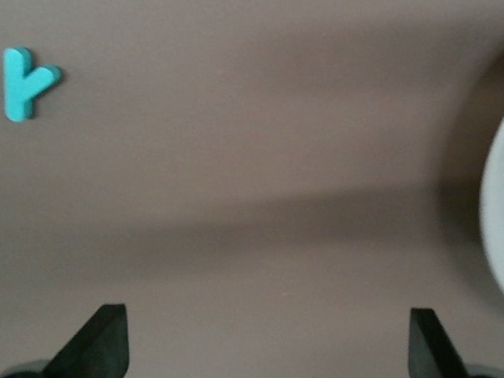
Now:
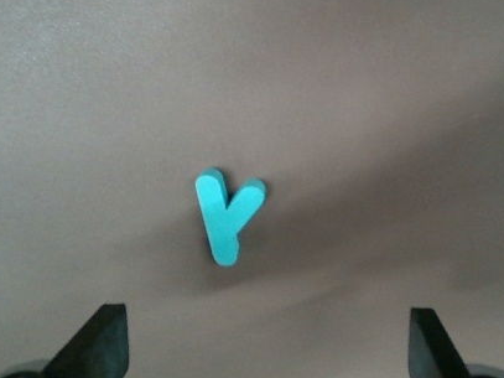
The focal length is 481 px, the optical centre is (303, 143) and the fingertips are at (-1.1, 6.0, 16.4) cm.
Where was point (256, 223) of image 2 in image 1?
[47, 99]
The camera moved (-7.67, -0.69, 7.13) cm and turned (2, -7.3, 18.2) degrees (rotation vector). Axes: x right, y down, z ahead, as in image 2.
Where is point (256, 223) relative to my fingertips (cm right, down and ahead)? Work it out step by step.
In image 1: (47, 99)
Lens distortion: small
With the camera's turn undone = (47, 99) rotated by (-2, 7.3, -18.2) degrees = (122, 186)
Disparity in x = 122 - 256 = -134 px
Pixels from centre = 122 - 303 = -181 px
Depth = (focal length * move right - pixels from centre * move ahead) / disparity = (481 * (-7.67) - (-181) * 7.13) / (-134) = (-3689.27 - (-1290.53)) / (-134) = -2398.74 / (-134) = 17.9 cm
Right of the camera = (x - centre x) * depth / focal length = (256 - 303) * 17.9 / 481 = -1.7 cm
Down from the camera = (y - centre y) * depth / focal length = (223 - 143) * 17.9 / 481 = 3.0 cm
From the fingertips = (right, down, depth) - fingertips = (-1.7, 3.0, 17.9) - (-1.1, 6.0, 16.4) = (-0.6, -3.0, 1.5) cm
Between the fingers? no
